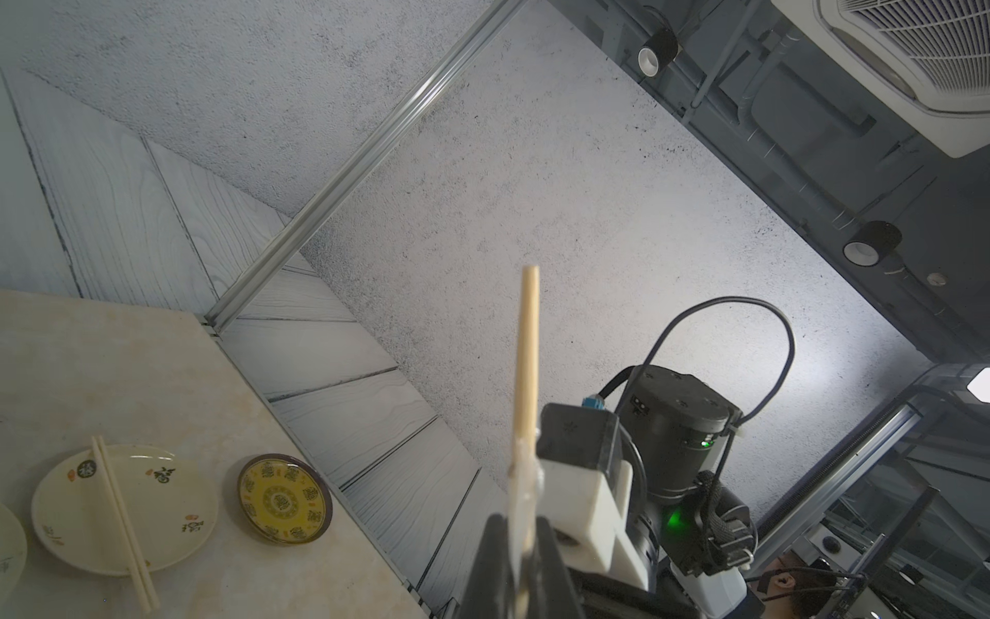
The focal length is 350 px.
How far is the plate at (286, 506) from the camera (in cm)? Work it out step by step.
Real span ≈ 14.0 cm
Edges: (256, 457), (312, 540)
Span in pixels = √((312 − 256)² + (540 − 457)²) = 100 px
Distance from the camera = focal length × real span / span in pixels = 350 × 14.0 / 100 = 49.0 cm
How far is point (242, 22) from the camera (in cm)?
47.7
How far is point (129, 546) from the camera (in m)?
0.337
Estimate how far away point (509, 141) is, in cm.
72.1
